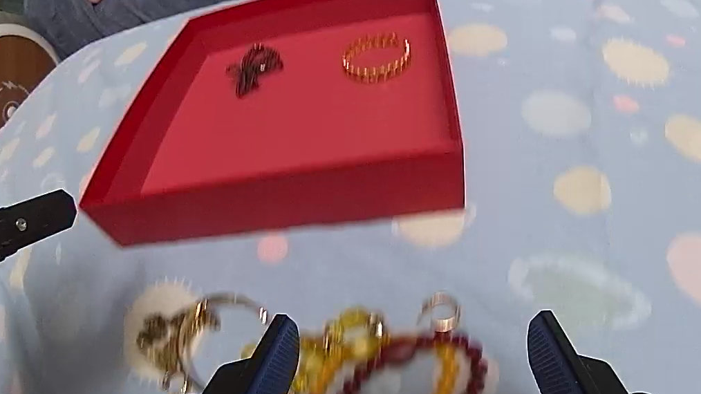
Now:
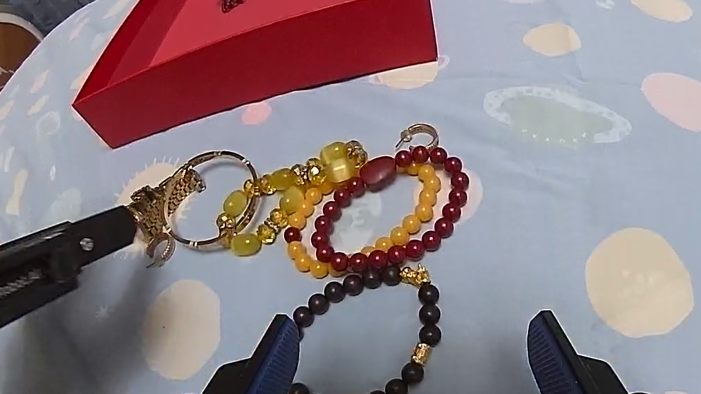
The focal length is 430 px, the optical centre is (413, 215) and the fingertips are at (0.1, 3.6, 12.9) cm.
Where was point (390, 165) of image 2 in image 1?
[411, 346]
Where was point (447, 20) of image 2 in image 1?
[476, 158]
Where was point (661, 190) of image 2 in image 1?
[669, 378]
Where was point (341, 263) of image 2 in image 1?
out of view
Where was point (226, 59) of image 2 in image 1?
[242, 190]
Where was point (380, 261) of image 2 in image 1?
out of view
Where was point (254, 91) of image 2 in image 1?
[271, 221]
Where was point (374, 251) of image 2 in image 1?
out of view
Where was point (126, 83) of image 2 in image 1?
[135, 201]
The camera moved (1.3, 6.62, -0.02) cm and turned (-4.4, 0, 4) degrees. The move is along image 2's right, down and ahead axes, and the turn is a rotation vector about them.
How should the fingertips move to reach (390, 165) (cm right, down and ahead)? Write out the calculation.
In image 1: (411, 346)
Lens distortion: small
Corrected for the turn = (411, 346) rotated by (4.4, 0, -4) degrees = (419, 311)
Shift in y = 311 − 165 = 146 px
Pixels from centre = 311 − 215 = 96 px
Depth = (focal length × move down − pixels from centre × move ahead) ÷ shift = (430 × 6.62 − 96 × (-0.02)) ÷ 146 = (2846.6 − (-1.92)) ÷ 146 = 2848.52 ÷ 146 = 19.5 cm
Right of the camera = (x − centre x) × depth ÷ focal length = (390 − 413) × 19.5 ÷ 430 = -1.0 cm
Down from the camera = (y − centre y) × depth ÷ focal length = (165 − 215) × 19.5 ÷ 430 = -2.3 cm
From the fingertips = (right, down, depth) − fingertips = (-1.0, -2.3, 19.5) − (0.1, 3.6, 12.9) = (-1.1, -5.9, 6.6) cm
Between the fingers? no
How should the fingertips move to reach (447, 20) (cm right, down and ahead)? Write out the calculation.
In image 1: (476, 158)
Lens distortion: too large to triangulate
Estimated depth ≈ 25.8 cm
Right of the camera ≈ 2.2 cm
Down from the camera ≈ -12.7 cm
From the fingertips = (right, down, depth) − fingertips = (2.2, -12.7, 25.8) − (0.1, 3.6, 12.9) = (2.1, -16.3, 12.9) cm
Between the fingers? no
